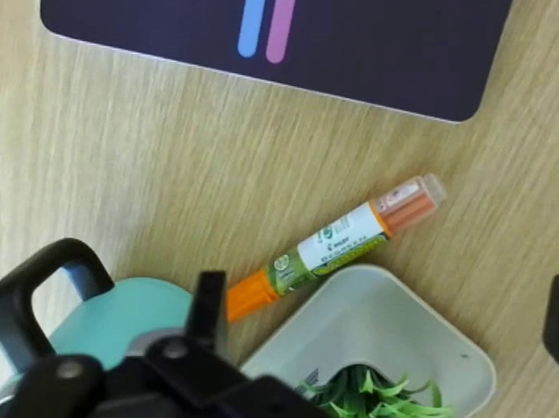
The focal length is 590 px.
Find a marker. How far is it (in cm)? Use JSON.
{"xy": [339, 242], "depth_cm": 29.8}
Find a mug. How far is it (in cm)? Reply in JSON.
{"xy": [131, 311], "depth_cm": 29.2}
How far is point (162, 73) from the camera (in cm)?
29.2
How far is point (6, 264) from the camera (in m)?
0.334
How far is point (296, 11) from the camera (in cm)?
27.3
